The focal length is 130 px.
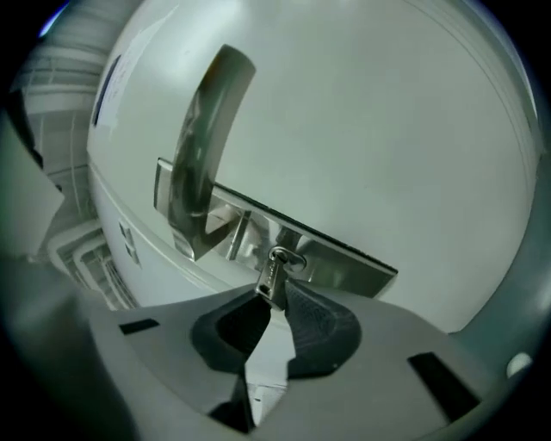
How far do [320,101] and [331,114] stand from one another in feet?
0.05

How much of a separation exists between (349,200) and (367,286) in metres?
0.11

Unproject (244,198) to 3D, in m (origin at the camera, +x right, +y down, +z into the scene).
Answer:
(-0.032, -0.019, 0.129)

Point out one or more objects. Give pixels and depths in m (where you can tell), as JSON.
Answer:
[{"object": "key", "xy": [273, 277]}, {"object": "white door", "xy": [369, 130], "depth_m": 0.085}, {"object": "metal lock plate", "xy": [344, 263], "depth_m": 0.120}, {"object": "lever handle", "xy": [201, 146]}]

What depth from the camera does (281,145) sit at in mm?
107

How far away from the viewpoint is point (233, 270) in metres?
0.16

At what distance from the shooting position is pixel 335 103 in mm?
85

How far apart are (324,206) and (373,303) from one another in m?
0.09

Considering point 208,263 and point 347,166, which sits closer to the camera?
point 347,166

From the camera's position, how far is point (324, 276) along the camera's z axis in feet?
0.45

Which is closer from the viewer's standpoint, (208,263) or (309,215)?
(309,215)

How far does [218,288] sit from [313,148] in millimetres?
274

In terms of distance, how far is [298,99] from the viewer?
0.09 metres

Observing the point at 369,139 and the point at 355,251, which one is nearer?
the point at 369,139

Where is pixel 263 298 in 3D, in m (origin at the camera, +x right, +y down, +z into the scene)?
(-0.010, 0.060, 0.087)

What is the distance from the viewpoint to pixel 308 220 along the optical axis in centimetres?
12.2

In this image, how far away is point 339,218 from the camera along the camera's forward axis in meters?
0.12

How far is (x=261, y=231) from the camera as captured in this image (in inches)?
4.97
